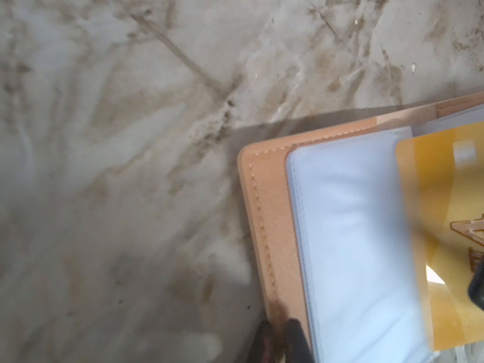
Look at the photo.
lateral correction for the gold card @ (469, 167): right
the gold card along-axis offset from the gripper tips (m): 0.041
